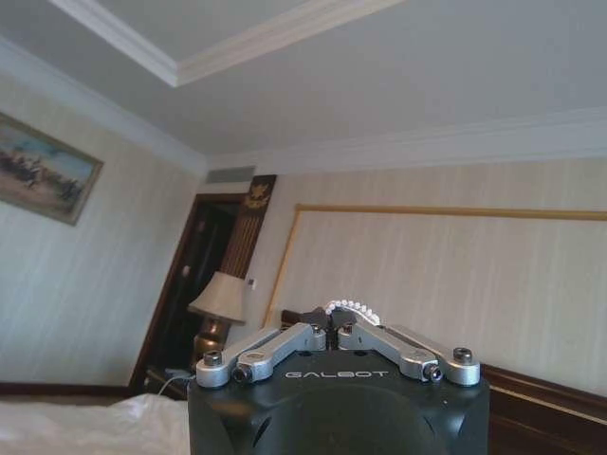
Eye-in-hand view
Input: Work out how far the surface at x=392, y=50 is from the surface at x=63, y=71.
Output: Best guess: 263.3 centimeters.
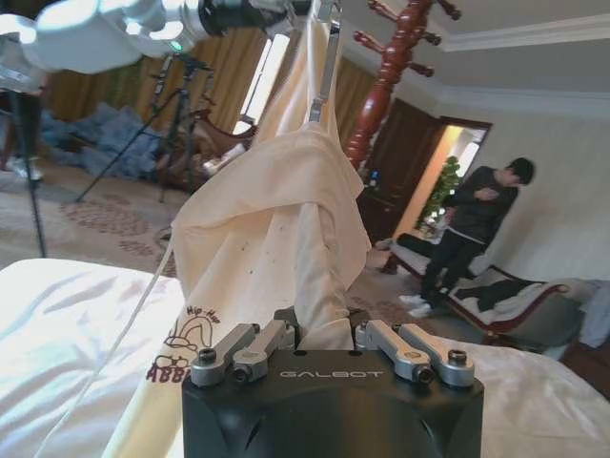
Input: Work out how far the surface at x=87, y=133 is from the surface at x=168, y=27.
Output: Best guess: 353.7 centimeters.
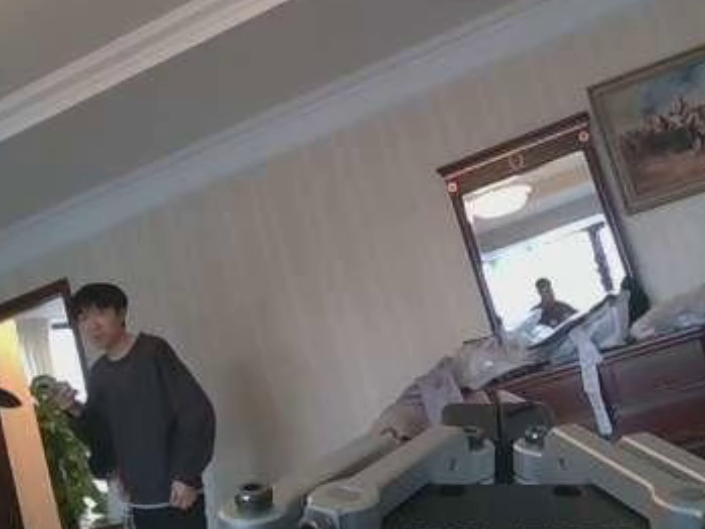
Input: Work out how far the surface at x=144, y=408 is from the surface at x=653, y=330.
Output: Best guess: 200.0 centimeters.
